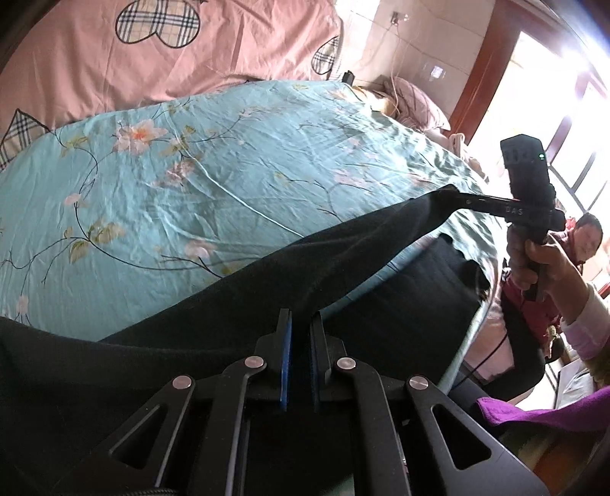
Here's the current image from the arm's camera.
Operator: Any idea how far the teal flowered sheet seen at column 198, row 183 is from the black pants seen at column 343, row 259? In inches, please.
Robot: around 9.0 inches
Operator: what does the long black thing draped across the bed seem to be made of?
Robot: soft fabric
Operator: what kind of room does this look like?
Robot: a bedroom
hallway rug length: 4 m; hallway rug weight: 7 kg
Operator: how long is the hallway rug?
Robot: the hallway rug is 4 m long.
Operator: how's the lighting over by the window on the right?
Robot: it's very bright there, with the daylight looking washed out.
